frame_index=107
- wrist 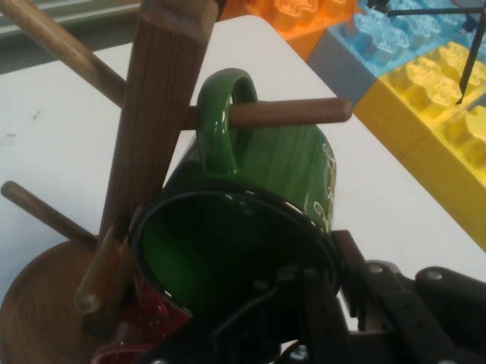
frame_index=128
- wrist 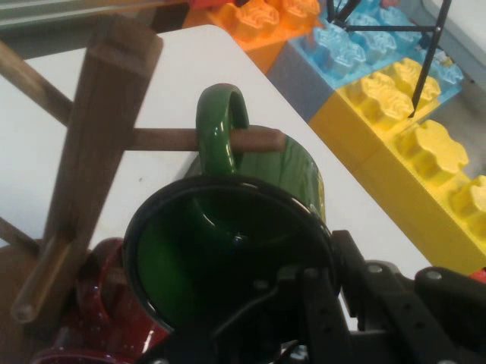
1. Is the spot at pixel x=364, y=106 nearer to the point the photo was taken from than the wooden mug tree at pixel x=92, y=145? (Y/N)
N
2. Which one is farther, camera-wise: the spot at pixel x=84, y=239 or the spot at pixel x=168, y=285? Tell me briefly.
Farther: the spot at pixel x=84, y=239
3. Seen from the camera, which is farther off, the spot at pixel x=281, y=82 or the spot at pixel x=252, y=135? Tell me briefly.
The spot at pixel x=281, y=82, I'd say.
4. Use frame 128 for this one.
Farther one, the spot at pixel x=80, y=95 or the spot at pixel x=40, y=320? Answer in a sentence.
The farther one is the spot at pixel x=40, y=320.
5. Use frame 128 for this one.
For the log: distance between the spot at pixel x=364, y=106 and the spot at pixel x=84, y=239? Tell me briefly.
Roughly 78.8 cm.
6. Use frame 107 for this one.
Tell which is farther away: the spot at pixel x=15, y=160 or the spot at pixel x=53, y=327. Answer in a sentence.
The spot at pixel x=15, y=160 is the farther one.
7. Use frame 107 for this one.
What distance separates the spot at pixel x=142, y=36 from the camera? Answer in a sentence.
Its depth is about 14.1 cm.
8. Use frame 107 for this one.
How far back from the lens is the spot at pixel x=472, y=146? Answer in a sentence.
I'd say 85.7 cm.
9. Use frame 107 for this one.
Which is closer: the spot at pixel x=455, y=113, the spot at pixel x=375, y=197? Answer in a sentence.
The spot at pixel x=375, y=197 sits closer.
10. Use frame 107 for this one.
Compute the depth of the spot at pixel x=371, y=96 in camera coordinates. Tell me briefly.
About 93.4 cm from the camera.
